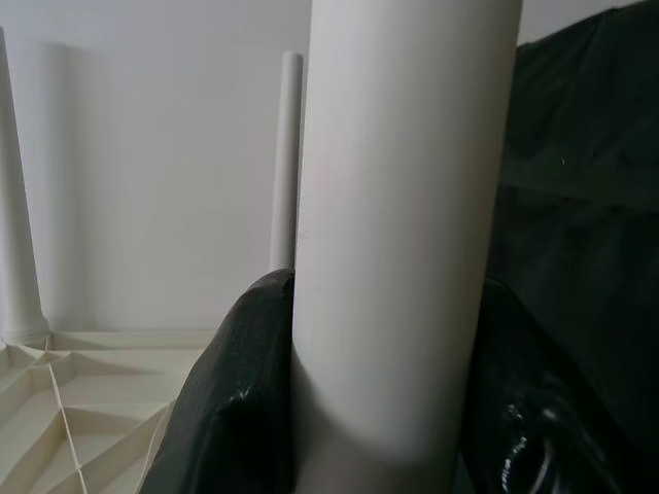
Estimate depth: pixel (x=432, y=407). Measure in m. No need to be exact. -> 0.06 metres
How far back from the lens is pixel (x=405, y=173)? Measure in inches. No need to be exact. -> 2 inches
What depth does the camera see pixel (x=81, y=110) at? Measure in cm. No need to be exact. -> 53 centimetres
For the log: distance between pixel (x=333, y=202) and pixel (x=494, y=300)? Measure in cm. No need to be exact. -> 3 centimetres
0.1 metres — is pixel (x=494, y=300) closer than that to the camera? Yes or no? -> Yes
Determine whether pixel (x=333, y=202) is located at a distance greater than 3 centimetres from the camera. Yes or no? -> Yes
